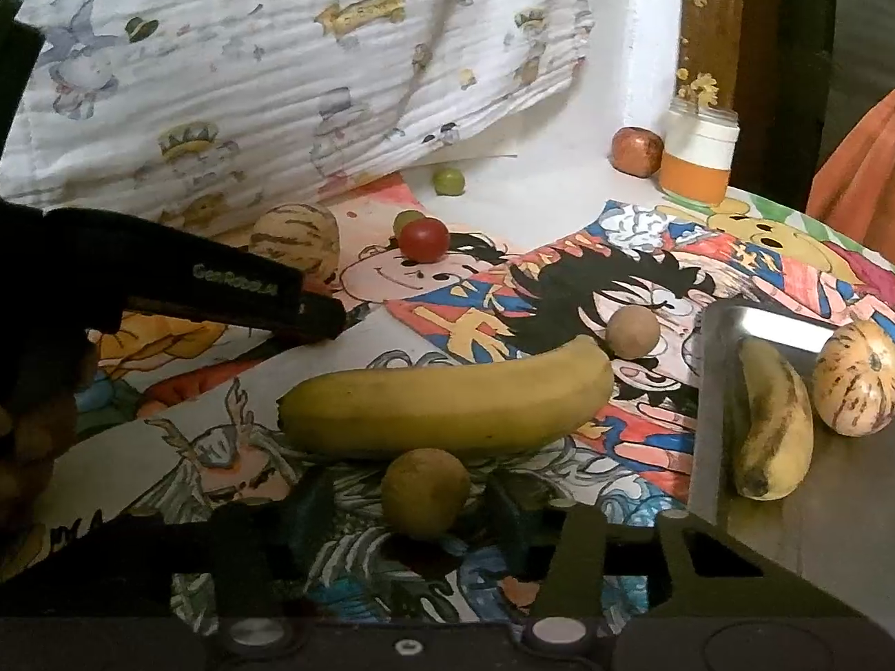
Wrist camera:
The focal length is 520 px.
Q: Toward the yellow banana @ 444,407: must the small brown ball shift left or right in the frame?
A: left
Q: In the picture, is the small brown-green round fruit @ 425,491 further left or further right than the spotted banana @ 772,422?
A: left
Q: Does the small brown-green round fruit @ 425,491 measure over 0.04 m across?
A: no
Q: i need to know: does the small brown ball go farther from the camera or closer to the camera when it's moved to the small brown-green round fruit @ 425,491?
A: closer
